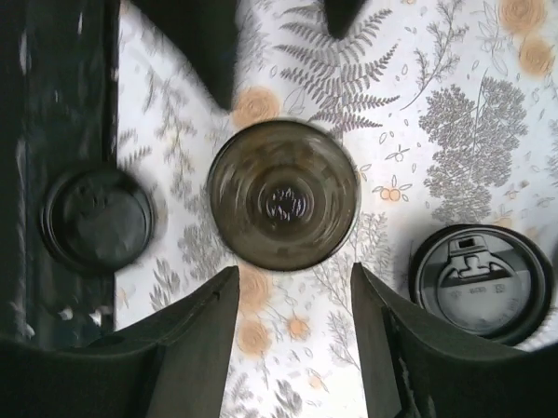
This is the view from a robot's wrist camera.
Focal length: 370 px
Q1. The gripper needs to line up with the round black sip lid at <481, 276>; what side-to-side move does that take, in centimeters? Digits only. Use signs: + is right.
A1. 14

Q2. What distance along the pointing axis separates the jaws from the round black sip lid at <481, 276>, in centimeters? Digits only.
A2. 6

